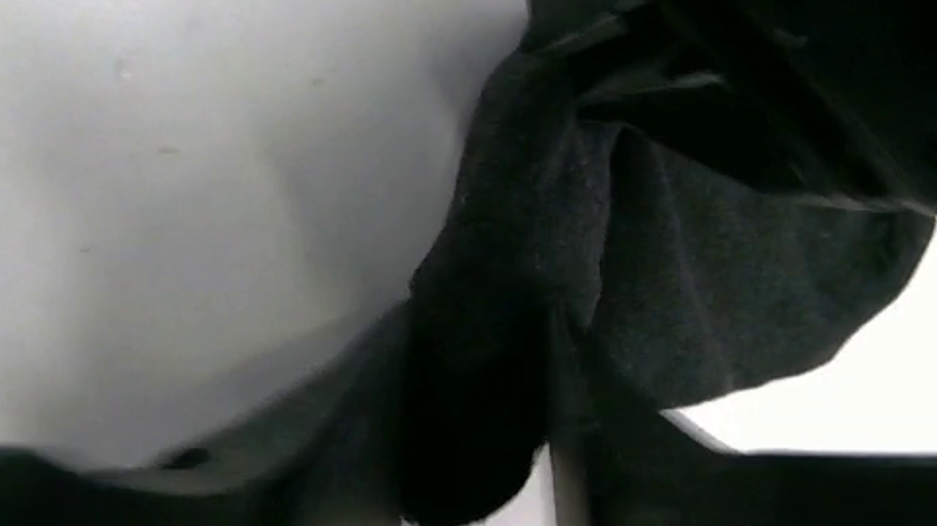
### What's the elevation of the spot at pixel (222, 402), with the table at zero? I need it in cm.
0.0

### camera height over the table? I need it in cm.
13.5

